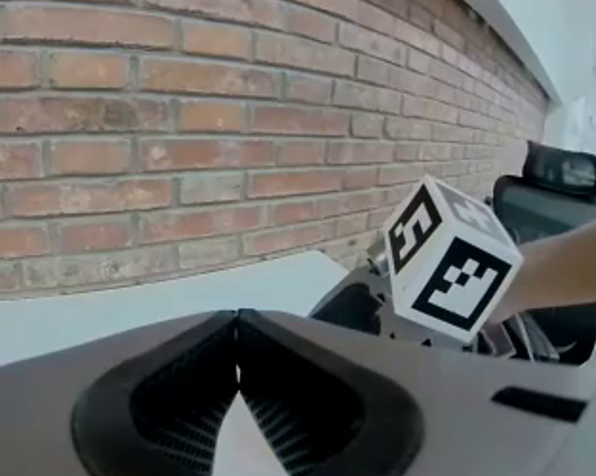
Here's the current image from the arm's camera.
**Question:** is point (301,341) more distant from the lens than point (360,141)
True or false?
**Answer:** false

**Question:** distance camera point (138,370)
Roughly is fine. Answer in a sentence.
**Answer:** Looking through the camera, point (138,370) is about 70 mm away.

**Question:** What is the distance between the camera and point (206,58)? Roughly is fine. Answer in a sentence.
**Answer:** Point (206,58) lies at roughly 348 mm from the camera.

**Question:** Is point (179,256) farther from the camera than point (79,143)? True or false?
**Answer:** true

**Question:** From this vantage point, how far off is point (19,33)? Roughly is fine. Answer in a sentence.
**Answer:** Along the camera's viewing axis, point (19,33) is 185 mm out.

